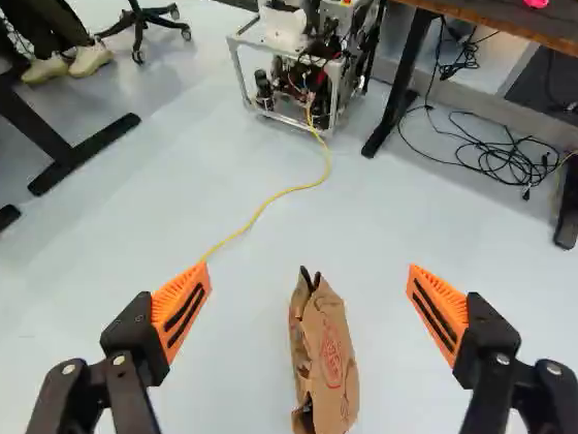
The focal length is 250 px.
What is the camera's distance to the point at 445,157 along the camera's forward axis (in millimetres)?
1149

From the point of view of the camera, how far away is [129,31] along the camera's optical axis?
1937mm

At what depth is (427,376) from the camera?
2.405 feet

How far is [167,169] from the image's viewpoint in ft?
3.98

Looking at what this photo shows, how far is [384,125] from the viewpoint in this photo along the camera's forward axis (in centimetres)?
119.3

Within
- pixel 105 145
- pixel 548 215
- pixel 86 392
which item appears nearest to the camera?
pixel 86 392

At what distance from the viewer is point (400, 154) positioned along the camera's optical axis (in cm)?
117.7

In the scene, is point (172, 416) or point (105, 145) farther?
point (105, 145)

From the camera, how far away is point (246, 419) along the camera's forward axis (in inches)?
28.31

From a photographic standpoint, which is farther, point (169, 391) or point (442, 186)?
point (442, 186)

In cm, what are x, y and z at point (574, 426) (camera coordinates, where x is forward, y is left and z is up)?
(6.9, -9.7, -7.1)

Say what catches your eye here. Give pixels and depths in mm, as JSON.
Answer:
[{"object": "crumpled brown paper bag", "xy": [329, 362], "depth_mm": 605}]

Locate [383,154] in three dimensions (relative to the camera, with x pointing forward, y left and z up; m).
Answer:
(1.184, -0.467, 0.308)

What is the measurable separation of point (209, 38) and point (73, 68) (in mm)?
873

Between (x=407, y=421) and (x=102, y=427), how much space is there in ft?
2.95

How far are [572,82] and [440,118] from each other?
0.53 meters

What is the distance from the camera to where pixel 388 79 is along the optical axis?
1.41 m

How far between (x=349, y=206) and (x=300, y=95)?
585 millimetres
